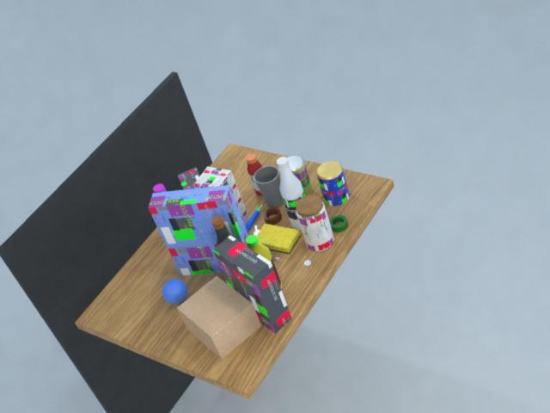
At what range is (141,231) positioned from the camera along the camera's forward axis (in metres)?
2.673

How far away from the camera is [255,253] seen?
205.0 centimetres

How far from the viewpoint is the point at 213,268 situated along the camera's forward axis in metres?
2.327

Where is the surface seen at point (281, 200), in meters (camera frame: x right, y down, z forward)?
(0.018, -0.016, 2.461)

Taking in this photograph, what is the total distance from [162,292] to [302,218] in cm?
41.8

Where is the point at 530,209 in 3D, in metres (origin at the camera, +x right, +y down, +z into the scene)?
(0.969, 0.011, 3.266)

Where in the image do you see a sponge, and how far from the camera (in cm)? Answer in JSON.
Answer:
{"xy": [278, 238], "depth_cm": 234.1}

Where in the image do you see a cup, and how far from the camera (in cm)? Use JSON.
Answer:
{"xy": [269, 185], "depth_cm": 239.7}

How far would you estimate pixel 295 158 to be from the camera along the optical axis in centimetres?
241.3

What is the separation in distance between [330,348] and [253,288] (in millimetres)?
1064

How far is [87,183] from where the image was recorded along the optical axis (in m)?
2.437

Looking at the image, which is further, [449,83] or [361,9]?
[361,9]

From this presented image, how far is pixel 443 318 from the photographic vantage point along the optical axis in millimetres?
3002

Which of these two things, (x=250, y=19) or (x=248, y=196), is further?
(x=250, y=19)

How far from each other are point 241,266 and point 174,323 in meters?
0.326

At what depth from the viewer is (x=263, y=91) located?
4.265 meters

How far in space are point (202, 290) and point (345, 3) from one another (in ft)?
9.410

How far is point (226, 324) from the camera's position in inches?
81.79

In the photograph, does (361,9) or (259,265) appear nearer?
(259,265)
